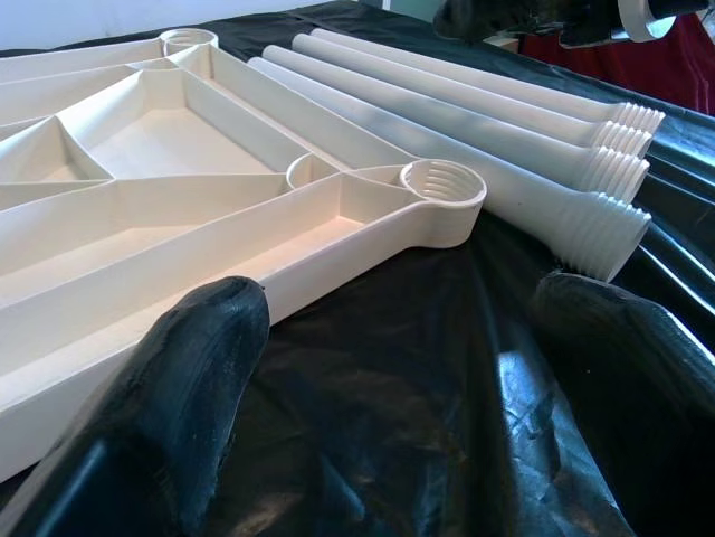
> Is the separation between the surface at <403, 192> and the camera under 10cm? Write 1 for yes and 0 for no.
0
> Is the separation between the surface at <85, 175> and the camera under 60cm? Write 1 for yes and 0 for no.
1
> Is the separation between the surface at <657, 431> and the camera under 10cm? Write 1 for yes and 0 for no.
1
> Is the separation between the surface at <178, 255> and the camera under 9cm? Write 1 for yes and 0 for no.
0
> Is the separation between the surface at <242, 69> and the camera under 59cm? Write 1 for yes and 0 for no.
1
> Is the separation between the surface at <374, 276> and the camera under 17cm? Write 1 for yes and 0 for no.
0
